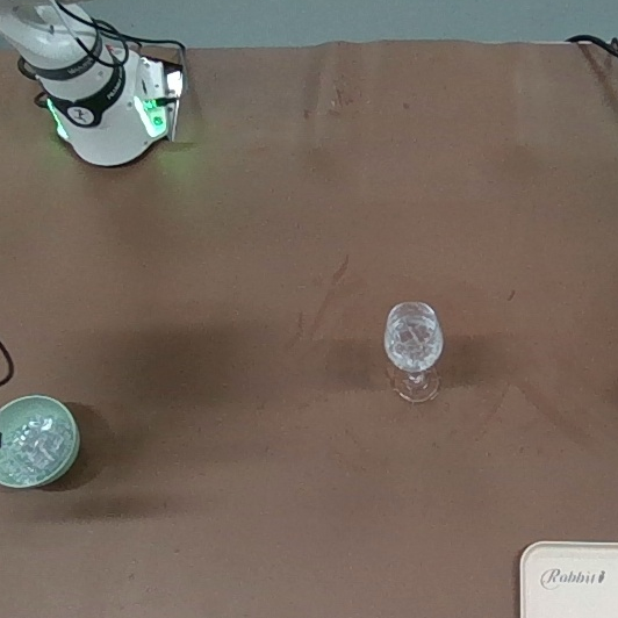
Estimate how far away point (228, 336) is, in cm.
118.1
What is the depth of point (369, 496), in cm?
109.1
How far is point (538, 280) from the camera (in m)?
1.204
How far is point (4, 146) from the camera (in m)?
1.321
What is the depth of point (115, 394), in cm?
115.4
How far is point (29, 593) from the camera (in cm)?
105.1
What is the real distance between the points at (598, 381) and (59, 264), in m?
0.872
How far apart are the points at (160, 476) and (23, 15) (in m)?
0.659
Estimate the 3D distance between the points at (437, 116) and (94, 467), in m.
0.793
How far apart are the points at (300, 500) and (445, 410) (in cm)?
24.7
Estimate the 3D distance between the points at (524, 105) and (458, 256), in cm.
31.0
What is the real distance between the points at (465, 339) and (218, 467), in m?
0.412
